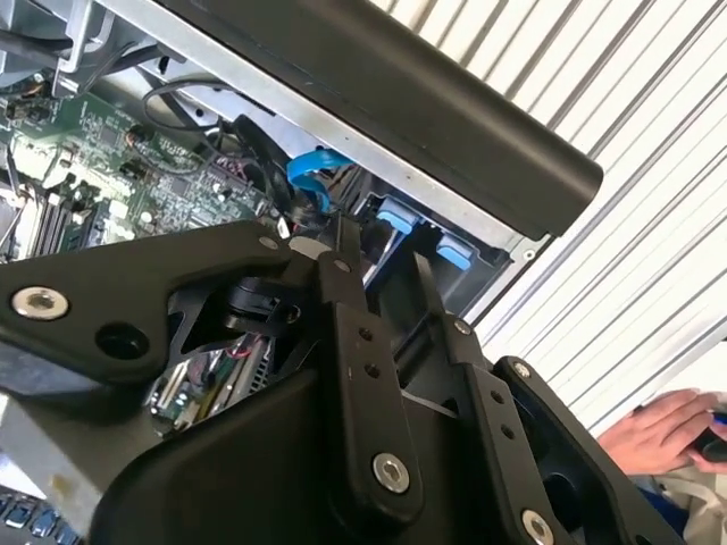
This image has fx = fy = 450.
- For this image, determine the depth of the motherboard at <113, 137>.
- 330 mm
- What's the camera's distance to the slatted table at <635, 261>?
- 362 mm
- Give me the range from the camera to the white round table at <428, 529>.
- This image doesn't seem to have a white round table in it.
